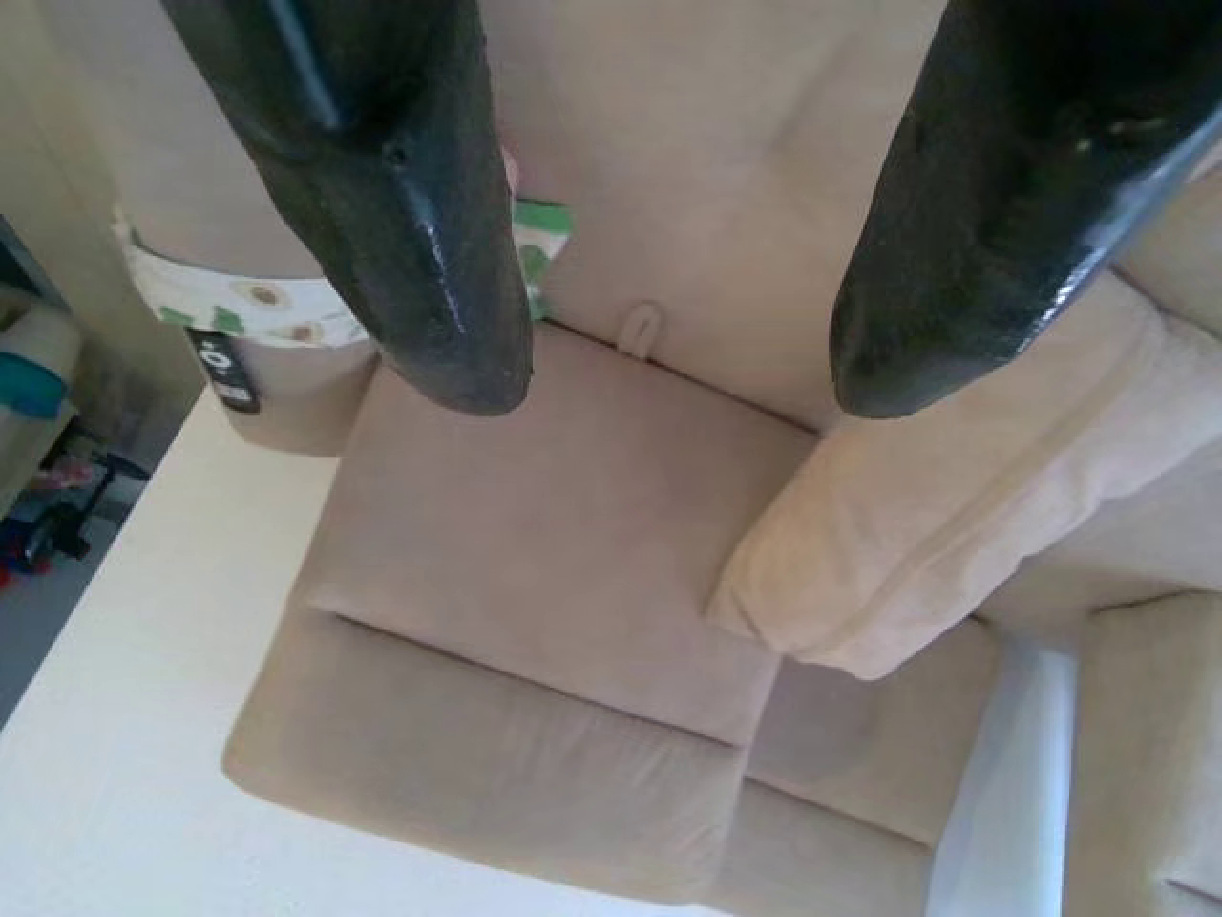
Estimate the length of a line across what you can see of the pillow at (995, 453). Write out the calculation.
Physical size ~ 53.3 cm
Edges: (743, 634), (1181, 321)
Size in pixels = sqrt((1181 - 743)**2 + (634 - 321)**2) = 538 px
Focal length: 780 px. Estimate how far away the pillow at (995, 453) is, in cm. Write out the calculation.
Distance = focal length * physical size / size in pixels = 780 * 53.3 / 538 = 77.3 cm
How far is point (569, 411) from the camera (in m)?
0.914
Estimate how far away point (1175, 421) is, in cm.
65.3
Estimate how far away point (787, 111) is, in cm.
59.8
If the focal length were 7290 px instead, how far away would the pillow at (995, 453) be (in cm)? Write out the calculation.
Distance = focal length * physical size / size in pixels = 7290 * 53.3 / 538 = 722.2 cm
